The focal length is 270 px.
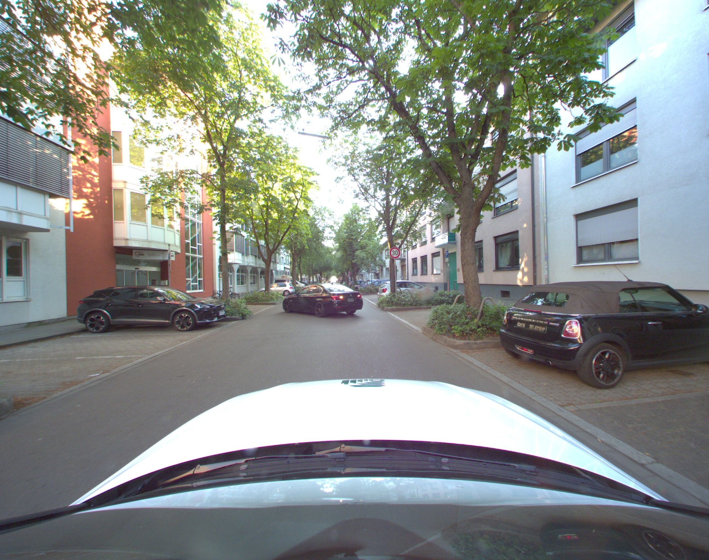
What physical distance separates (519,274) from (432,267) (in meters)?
11.9

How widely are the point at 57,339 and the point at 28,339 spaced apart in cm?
56

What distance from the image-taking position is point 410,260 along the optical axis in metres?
31.9

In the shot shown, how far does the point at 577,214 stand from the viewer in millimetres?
10028

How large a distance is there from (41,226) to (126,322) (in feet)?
13.3

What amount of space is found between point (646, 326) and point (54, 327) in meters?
15.7

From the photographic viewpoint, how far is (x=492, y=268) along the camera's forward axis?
50.3 feet

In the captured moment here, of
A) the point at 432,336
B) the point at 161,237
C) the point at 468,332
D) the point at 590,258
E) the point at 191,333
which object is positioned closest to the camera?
the point at 468,332

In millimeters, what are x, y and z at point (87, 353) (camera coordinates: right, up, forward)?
(-6328, -1729, 6167)

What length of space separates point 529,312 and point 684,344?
78.7 inches

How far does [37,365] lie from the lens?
17.6 ft

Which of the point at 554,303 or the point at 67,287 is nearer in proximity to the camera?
the point at 554,303

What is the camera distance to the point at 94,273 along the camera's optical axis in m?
12.1

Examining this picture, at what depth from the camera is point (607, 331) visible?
147 inches

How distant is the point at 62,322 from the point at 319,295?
9.99m

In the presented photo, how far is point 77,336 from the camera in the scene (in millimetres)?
8198

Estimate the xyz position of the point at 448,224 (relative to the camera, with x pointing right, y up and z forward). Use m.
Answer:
(7.48, 4.46, 22.36)

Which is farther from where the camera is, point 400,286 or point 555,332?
point 400,286

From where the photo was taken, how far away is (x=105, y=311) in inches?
346

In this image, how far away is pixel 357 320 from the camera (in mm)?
10107

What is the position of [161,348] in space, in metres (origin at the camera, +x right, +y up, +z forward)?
(-4.95, -1.72, 6.62)

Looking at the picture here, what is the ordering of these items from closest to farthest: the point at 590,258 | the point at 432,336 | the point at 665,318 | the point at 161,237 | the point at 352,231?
the point at 665,318
the point at 432,336
the point at 590,258
the point at 161,237
the point at 352,231
